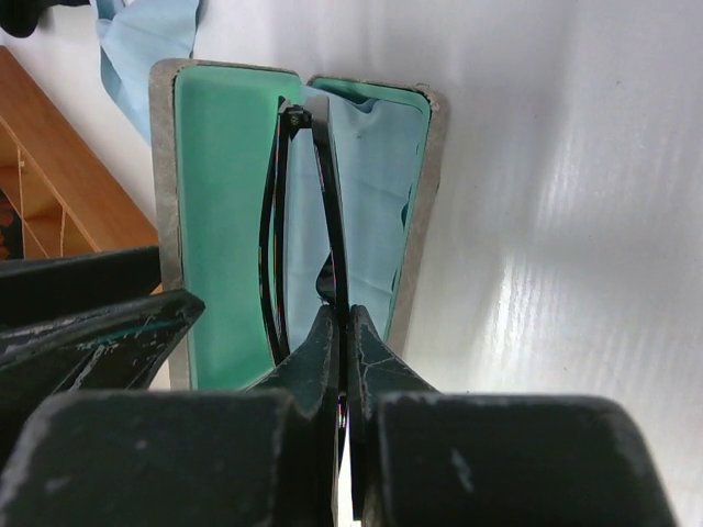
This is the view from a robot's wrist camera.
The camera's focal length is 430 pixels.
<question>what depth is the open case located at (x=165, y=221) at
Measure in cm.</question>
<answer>16.5 cm</answer>
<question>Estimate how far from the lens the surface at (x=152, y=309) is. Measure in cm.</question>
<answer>15.1 cm</answer>
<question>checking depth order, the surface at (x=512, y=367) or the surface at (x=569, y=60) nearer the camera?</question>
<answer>The surface at (x=569, y=60)</answer>
